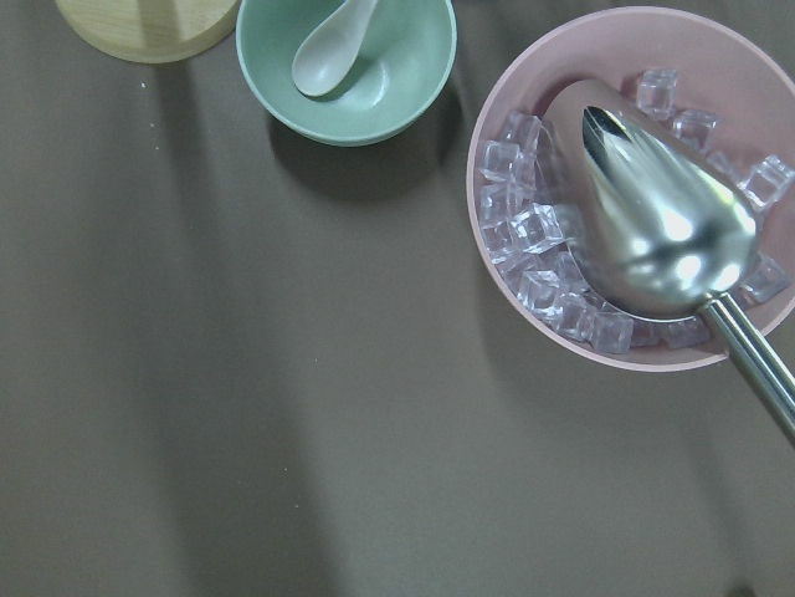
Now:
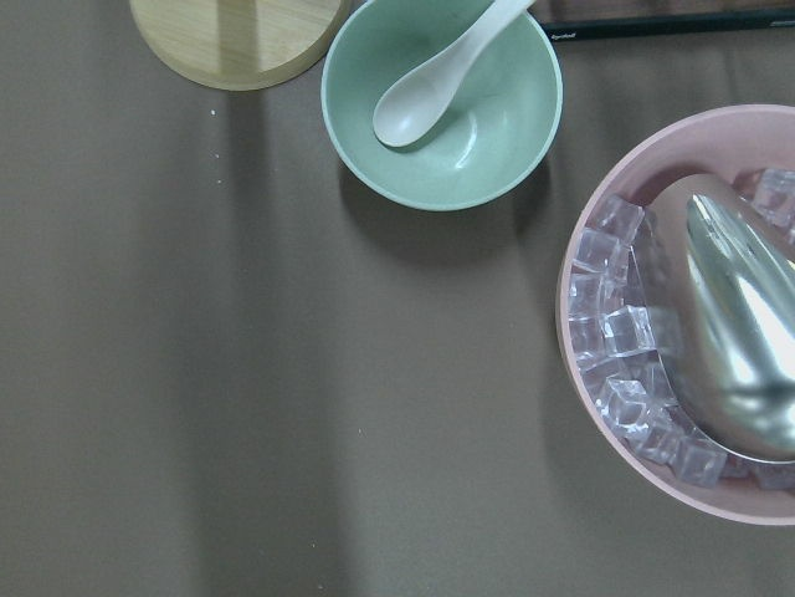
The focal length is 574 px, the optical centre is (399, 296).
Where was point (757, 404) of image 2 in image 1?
[651, 268]
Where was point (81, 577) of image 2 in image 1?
[73, 529]
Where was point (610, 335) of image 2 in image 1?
[524, 235]
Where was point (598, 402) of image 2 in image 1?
[519, 295]
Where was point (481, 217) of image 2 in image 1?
[404, 152]
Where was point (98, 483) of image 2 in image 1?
[78, 440]
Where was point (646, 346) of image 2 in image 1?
[555, 240]
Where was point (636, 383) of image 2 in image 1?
[551, 273]
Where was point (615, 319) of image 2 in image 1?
[528, 221]
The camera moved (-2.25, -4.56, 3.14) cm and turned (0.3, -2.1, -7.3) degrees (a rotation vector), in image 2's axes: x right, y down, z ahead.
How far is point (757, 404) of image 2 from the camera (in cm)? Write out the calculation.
In image 1: (651, 268)
Lens distortion: small
With the camera's turn undone = (651, 268) rotated by (-0.3, 2.1, 7.3) degrees = (678, 305)
Disparity in y = 305 - 404 = -99 px
Pixels from centre = 305 - 296 = 9 px
Depth = (focal length * move down - pixels from centre * move ahead) / disparity = (574 * (-4.56) - 9 * 3.14) / (-99) = (-2617.44 - 28.26) / (-99) = -2645.7 / (-99) = 26.7 cm
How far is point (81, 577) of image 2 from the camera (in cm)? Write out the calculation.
In image 1: (73, 529)
Lens distortion: small
With the camera's turn undone = (73, 529) rotated by (-0.3, 2.1, 7.3) degrees = (73, 486)
Disparity in y = 486 - 577 = -91 px
Pixels from centre = 486 - 296 = 190 px
Depth = (focal length * move down - pixels from centre * move ahead) / disparity = (574 * (-4.56) - 190 * 3.14) / (-91) = (-2617.44 - 596.6) / (-91) = -3214.04 / (-91) = 35.3 cm
